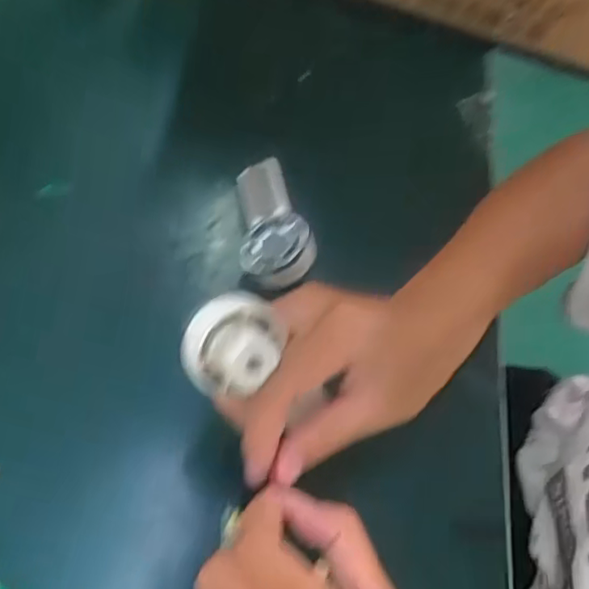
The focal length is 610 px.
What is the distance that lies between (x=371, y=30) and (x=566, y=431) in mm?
345

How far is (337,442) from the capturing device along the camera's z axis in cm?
25.6

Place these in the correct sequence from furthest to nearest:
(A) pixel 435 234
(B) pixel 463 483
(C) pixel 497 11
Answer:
(A) pixel 435 234 > (C) pixel 497 11 > (B) pixel 463 483

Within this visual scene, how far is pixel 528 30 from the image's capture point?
497 millimetres

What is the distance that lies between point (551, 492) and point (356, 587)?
0.190 m

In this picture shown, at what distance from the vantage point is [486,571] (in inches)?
12.85

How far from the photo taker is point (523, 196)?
0.405 metres

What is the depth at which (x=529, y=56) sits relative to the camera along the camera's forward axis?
51.1cm

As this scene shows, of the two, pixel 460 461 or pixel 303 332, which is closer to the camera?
pixel 303 332

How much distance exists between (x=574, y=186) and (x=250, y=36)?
30.7 centimetres

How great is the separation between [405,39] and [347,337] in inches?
14.01

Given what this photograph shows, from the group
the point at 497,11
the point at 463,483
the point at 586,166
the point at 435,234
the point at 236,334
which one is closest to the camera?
the point at 236,334

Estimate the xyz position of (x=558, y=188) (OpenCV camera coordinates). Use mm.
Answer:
(160, -63, 399)

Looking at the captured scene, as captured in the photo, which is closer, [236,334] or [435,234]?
[236,334]

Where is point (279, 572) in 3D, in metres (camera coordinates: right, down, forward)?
(-0.005, 0.092, 0.194)

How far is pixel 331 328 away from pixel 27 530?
0.211 meters

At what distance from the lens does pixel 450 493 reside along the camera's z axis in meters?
0.345

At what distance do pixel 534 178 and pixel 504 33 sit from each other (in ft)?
0.506

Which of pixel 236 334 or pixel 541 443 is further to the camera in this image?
pixel 541 443

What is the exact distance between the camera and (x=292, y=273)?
35.4 centimetres

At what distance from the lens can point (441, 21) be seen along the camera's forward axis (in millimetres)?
511

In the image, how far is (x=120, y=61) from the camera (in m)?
0.548

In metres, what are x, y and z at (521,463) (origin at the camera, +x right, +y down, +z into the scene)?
(0.155, 0.118, 0.429)
